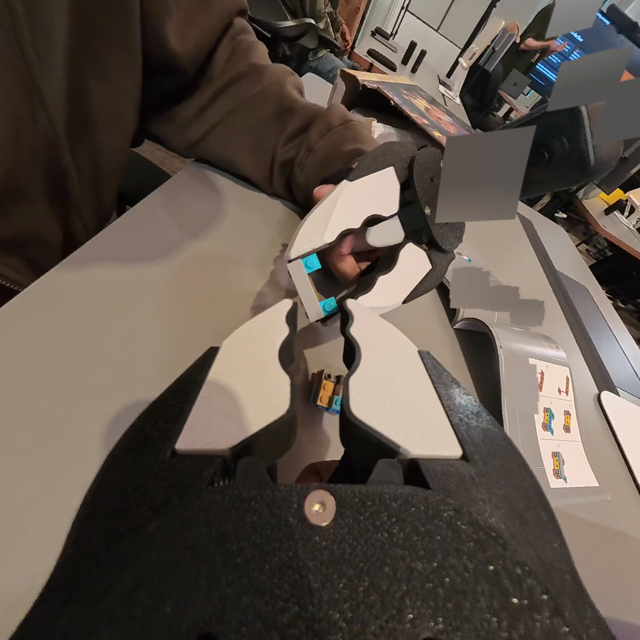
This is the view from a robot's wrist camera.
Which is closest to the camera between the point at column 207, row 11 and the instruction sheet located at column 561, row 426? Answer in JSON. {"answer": "point at column 207, row 11"}
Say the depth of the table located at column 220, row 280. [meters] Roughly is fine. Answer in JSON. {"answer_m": 0.22}
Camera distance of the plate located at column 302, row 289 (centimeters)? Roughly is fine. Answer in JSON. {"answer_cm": 14}
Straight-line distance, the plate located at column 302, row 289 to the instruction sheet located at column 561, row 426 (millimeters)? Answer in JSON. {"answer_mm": 306}
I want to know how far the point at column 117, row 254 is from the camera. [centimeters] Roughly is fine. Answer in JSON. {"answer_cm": 19}
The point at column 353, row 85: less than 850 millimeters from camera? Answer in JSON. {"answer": true}
